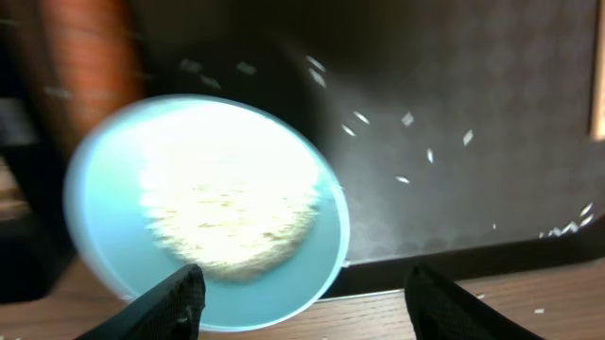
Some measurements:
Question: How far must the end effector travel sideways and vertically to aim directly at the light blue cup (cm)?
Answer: left: 2.9 cm, down: 6.6 cm

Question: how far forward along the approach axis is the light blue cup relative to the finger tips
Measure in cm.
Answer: approximately 4.5 cm

